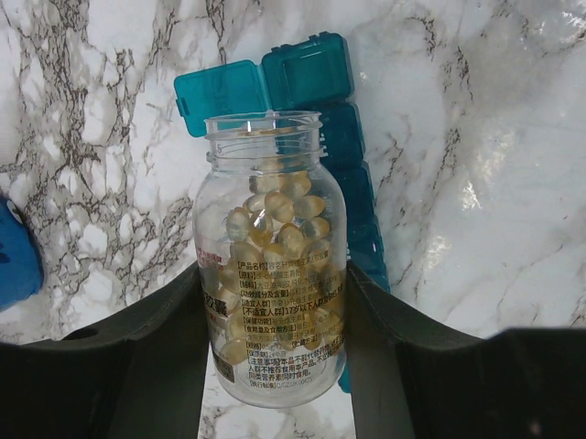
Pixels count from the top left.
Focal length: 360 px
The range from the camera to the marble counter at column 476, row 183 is 0.18 m.
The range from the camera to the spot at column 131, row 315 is 0.09 m.
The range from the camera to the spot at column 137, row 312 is 0.09 m.
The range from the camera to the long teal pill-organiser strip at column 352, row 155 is 0.17 m.
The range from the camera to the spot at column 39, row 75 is 0.22 m.
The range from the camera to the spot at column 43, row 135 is 0.24 m.
